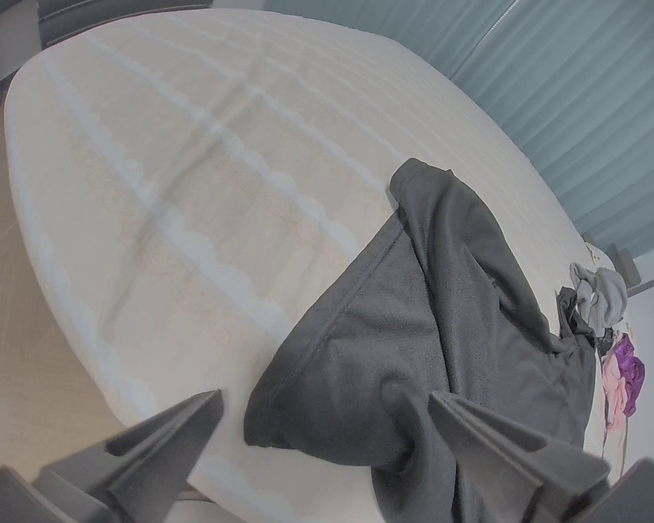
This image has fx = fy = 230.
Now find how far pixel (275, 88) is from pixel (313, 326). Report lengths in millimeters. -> Approximately 254 mm.
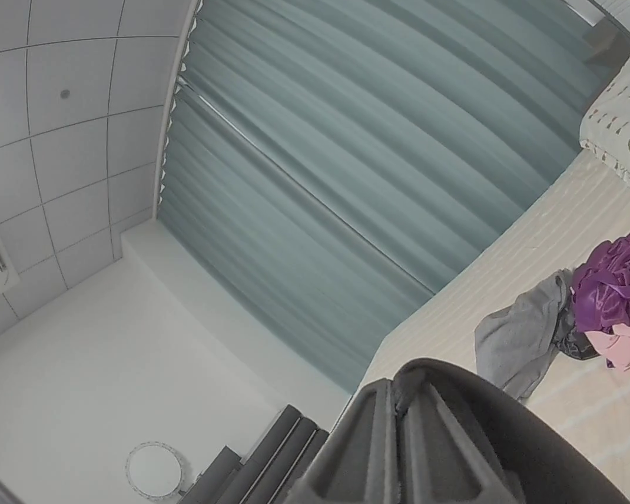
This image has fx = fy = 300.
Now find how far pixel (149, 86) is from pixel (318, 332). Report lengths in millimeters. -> Approximately 2455 mm.
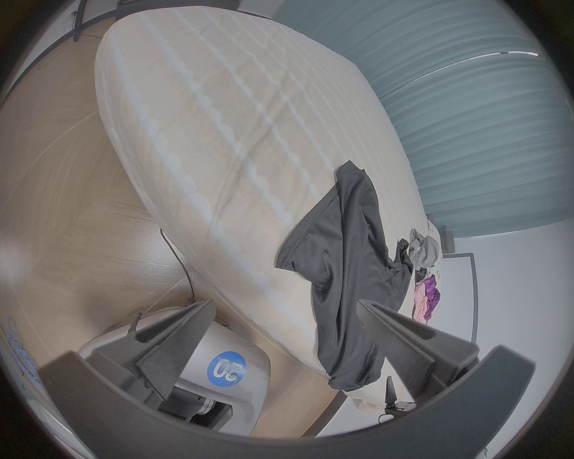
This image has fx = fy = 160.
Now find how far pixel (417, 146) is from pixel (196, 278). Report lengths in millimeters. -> Approximately 1914 mm.
